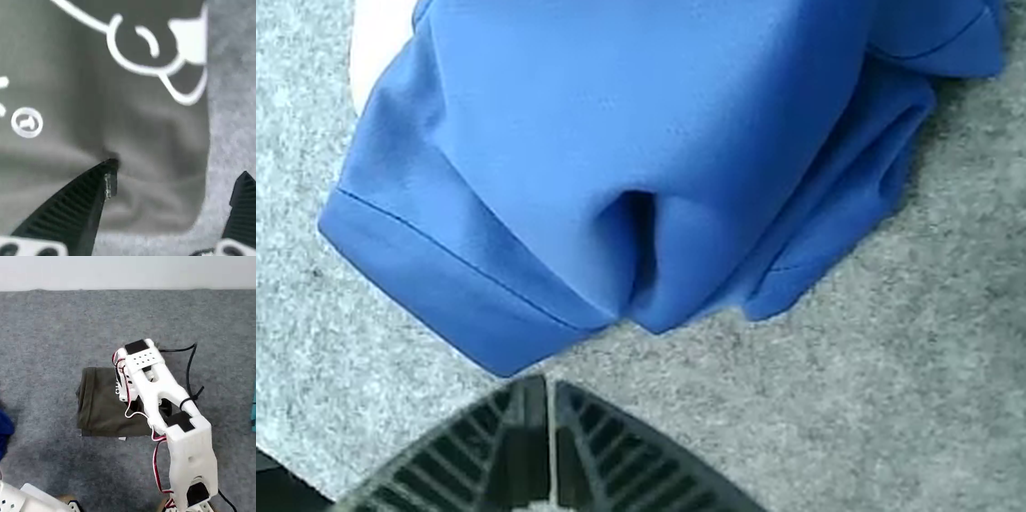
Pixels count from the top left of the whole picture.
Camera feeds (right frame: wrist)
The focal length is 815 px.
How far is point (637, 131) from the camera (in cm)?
15.3
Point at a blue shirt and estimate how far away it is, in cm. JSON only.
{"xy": [688, 59], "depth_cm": 14.7}
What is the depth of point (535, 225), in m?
0.180
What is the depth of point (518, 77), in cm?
17.4
